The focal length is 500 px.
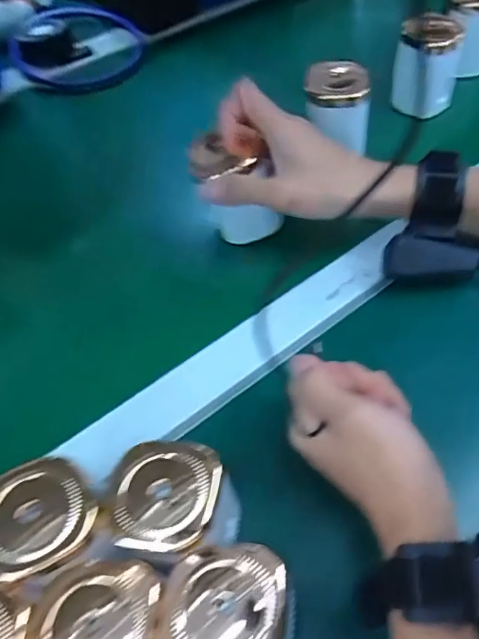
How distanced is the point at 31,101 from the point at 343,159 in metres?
0.40

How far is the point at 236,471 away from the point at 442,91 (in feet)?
1.40

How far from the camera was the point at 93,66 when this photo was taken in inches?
25.10

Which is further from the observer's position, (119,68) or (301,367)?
(119,68)

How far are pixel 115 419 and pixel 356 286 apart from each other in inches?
7.87

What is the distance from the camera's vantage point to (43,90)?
2.008ft

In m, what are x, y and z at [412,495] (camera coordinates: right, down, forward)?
(0.085, 0.086, 0.223)

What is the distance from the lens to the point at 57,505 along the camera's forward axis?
0.816ft

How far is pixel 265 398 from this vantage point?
362mm

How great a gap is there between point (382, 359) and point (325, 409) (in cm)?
14.7

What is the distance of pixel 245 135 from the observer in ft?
1.30

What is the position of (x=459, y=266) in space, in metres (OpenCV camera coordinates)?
(0.166, -0.039, 0.358)

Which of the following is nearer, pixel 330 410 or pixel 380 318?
pixel 330 410

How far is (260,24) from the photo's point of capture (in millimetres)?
712

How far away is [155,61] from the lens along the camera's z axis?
2.158 ft

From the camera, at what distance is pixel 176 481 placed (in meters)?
0.25

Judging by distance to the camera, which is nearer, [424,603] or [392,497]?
[424,603]

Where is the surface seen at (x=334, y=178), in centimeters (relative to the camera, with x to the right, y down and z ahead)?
(7.1, -9.8, 36.0)

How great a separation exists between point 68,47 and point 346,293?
46.1cm

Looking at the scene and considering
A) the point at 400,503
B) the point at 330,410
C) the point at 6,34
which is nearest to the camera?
the point at 400,503

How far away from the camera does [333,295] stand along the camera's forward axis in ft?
1.26

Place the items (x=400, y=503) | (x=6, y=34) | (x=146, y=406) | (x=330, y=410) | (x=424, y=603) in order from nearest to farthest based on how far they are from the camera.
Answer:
1. (x=424, y=603)
2. (x=400, y=503)
3. (x=330, y=410)
4. (x=146, y=406)
5. (x=6, y=34)

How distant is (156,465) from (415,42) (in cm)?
44.8
